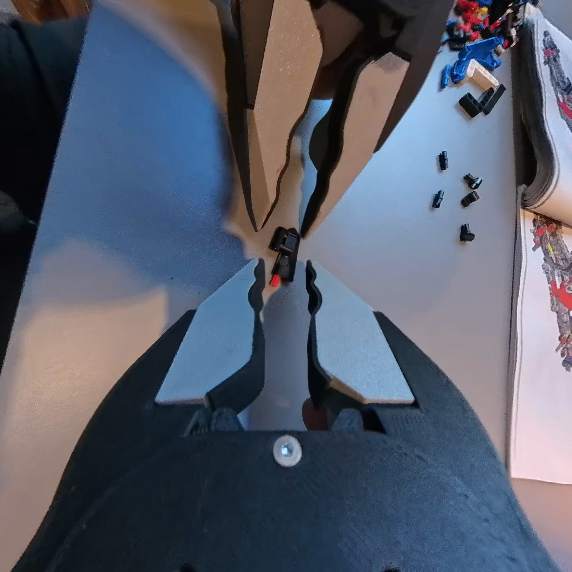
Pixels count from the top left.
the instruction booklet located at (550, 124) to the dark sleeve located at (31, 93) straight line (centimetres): 49.3
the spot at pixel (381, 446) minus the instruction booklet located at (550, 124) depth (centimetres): -19.0
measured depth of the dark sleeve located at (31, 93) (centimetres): 21.4
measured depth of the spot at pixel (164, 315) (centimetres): 14.2
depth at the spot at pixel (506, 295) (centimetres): 22.6
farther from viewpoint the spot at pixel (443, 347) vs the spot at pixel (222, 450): spot at pixel (443, 347)
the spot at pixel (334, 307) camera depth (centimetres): 9.7
